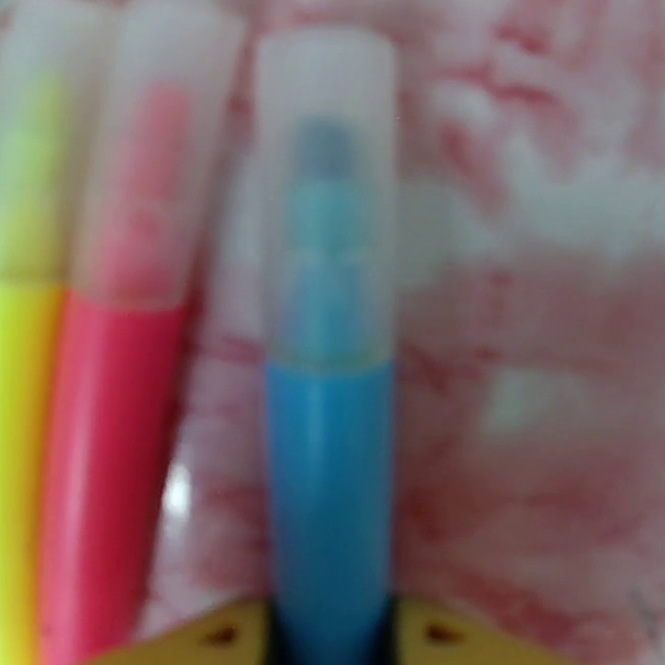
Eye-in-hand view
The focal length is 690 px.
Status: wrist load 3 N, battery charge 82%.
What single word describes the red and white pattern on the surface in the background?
Marbled
left/right + up/down from the gripper's centerline to the blue pen at (x=329, y=458)
In centimeters, please. No need to be exact. Positive means right and down.
(+0, -4)
What's the sideways correction so the jaws line up with the pen caps at (x=163, y=140) (centimeters)? No need to be exact. Use signs: + is right.
-2
How much more must the gripper move forward for its fingers to be level with the pen caps at (x=163, y=140) (centimeters)? No need to be exact.
2
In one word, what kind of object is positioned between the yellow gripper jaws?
Marker
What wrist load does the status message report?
The reported wrist load is 3 N.
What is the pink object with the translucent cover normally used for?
It is normally used for highlighting or colouring on paper.
